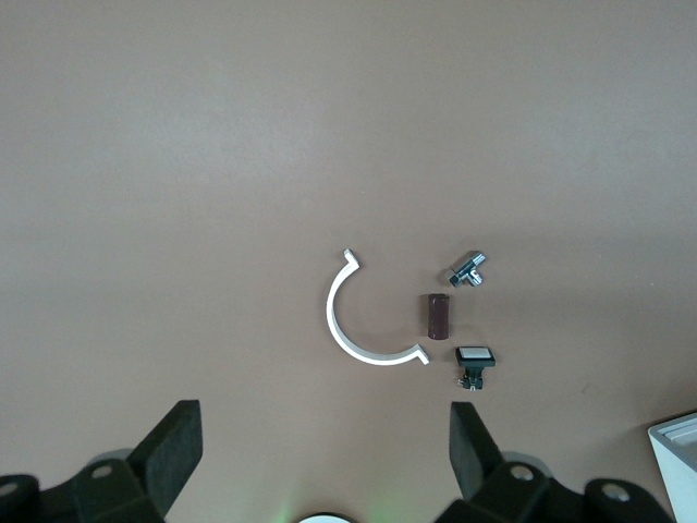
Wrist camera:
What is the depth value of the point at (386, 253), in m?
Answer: 0.603 m
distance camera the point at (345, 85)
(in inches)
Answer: 22.0 in
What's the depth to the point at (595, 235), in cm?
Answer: 58.3 cm
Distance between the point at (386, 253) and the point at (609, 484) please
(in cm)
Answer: 51.0 cm
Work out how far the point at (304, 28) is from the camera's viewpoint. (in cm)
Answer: 54.9 cm
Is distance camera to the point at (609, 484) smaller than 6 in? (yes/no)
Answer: yes
